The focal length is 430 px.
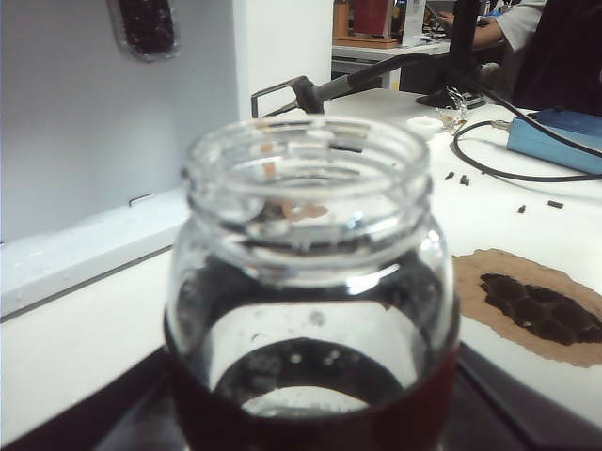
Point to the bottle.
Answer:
(306, 282)

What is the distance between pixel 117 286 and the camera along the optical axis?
288mm

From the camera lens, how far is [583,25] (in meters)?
1.55

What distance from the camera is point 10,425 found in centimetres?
20.4

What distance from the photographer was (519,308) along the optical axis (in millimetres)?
245

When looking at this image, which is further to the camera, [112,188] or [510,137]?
[510,137]

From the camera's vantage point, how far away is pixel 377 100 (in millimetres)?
697

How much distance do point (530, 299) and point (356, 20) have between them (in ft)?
5.29

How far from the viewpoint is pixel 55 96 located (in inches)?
9.66

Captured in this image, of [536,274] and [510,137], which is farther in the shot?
[510,137]

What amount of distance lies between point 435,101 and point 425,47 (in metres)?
1.11

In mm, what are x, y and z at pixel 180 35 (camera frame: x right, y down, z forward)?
(-82, -121, 272)

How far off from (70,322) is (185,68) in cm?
17.8

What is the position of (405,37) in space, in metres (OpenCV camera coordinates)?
(0.361, -0.708, 1.600)

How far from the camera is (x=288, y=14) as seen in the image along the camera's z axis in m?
0.62

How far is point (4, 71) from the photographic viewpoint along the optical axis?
22.1 cm

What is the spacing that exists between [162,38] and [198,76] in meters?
0.03

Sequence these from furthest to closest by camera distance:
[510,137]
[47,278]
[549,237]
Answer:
1. [510,137]
2. [549,237]
3. [47,278]
